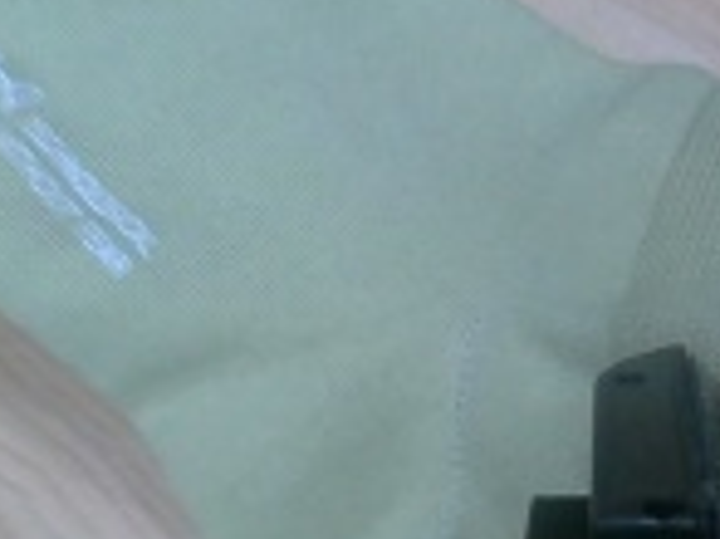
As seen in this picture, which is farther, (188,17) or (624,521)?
(188,17)

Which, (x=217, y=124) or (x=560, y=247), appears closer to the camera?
(x=560, y=247)

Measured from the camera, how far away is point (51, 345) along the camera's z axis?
0.139 metres

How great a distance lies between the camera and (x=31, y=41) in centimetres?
17.3

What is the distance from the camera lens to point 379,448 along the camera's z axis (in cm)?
11.5

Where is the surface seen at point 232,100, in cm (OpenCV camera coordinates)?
(-1.6, -2.3, 15.8)

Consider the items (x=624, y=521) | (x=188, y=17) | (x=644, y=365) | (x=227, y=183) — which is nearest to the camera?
(x=624, y=521)

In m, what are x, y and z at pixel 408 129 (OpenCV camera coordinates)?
(0.007, -0.018, 0.148)

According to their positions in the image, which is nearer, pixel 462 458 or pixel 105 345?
pixel 462 458

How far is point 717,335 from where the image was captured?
0.345 feet

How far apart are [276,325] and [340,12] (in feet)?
0.193

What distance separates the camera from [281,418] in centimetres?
12.2

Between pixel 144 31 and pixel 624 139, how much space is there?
3.08 inches

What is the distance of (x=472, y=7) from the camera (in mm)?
164

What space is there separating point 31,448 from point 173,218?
0.043 metres

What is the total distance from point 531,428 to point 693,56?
0.267 ft

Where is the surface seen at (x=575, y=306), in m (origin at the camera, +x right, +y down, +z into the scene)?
(0.023, 0.004, 0.111)

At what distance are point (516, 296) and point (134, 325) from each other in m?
0.047

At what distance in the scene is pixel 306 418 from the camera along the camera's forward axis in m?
0.120

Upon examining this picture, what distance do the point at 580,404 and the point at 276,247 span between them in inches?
1.89

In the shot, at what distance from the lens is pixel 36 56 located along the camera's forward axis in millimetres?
171

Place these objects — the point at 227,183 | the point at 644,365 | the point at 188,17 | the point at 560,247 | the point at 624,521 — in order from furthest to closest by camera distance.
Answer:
the point at 188,17 → the point at 227,183 → the point at 560,247 → the point at 644,365 → the point at 624,521

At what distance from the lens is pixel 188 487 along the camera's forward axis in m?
0.124
